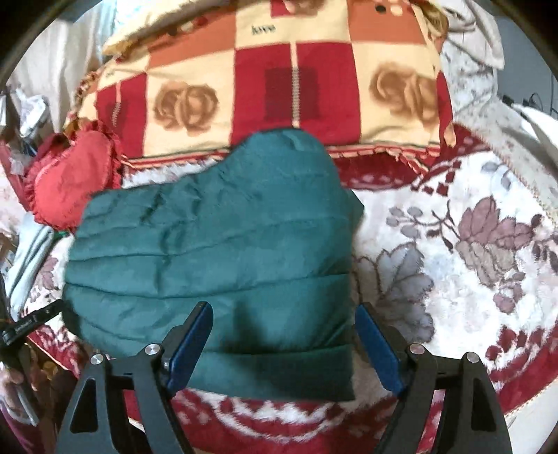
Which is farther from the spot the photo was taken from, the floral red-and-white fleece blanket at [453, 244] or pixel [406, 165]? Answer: That's pixel [406, 165].
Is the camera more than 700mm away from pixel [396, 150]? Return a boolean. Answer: false
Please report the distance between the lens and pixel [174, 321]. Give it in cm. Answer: 15.3cm or so.
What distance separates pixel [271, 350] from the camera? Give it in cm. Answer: Looks like 12.7cm.
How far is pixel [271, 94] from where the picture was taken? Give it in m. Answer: It's 0.382m away.
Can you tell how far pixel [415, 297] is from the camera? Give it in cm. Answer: About 19.4cm from the camera.
